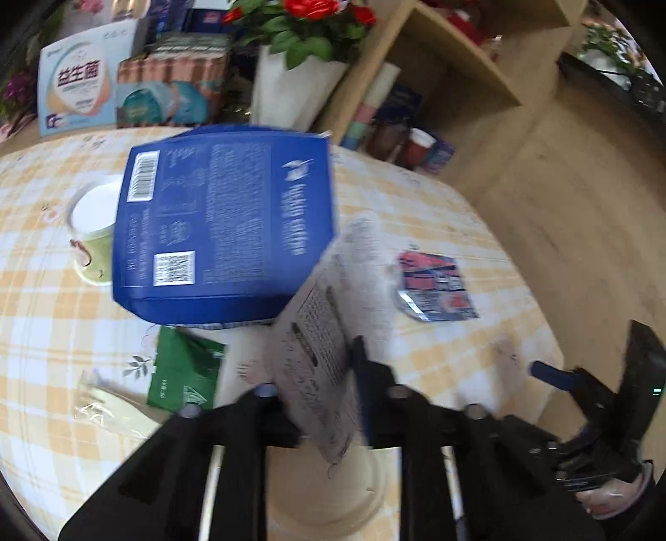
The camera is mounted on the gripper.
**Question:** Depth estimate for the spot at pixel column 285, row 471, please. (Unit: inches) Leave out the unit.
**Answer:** 4.9

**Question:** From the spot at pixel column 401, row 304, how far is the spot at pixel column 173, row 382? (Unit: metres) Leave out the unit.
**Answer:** 0.214

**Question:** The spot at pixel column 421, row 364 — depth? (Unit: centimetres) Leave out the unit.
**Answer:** 21.8

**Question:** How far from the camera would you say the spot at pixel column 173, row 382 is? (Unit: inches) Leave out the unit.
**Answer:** 4.8

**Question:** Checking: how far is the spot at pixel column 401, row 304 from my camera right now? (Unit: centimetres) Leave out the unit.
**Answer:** 25.3

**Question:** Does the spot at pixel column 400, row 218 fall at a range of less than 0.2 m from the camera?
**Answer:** Nope

